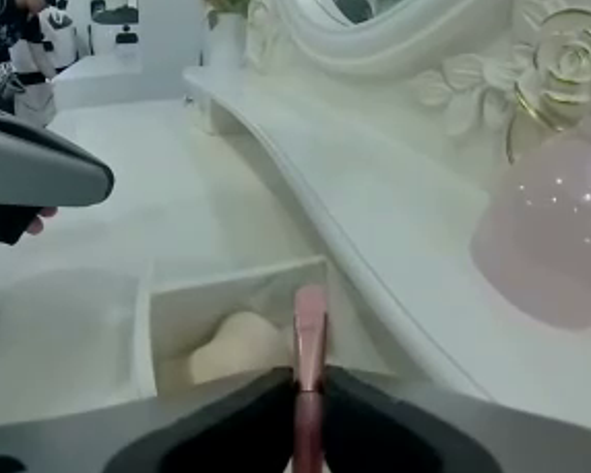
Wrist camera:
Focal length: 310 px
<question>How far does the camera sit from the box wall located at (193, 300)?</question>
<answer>Around 0.145 metres.</answer>
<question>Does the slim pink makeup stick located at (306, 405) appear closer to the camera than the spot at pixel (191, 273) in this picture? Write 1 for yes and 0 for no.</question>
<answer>1</answer>
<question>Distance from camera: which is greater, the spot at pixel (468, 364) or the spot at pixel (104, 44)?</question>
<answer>The spot at pixel (104, 44).</answer>
